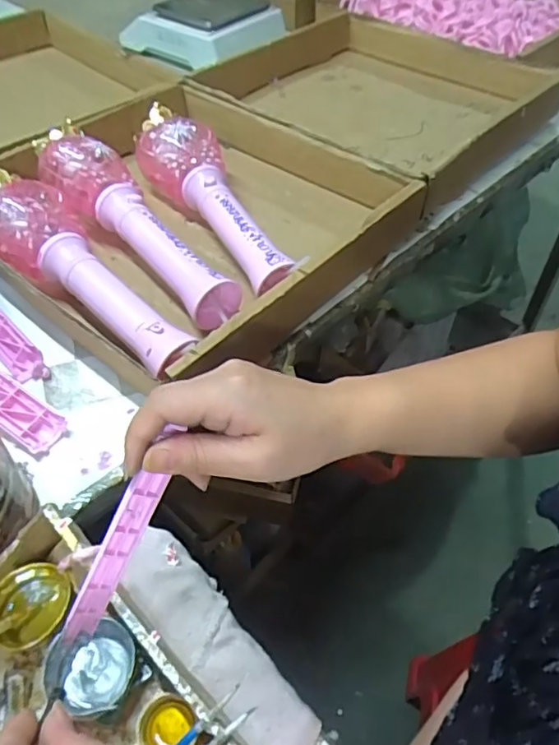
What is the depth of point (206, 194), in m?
0.550
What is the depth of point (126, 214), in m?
0.527
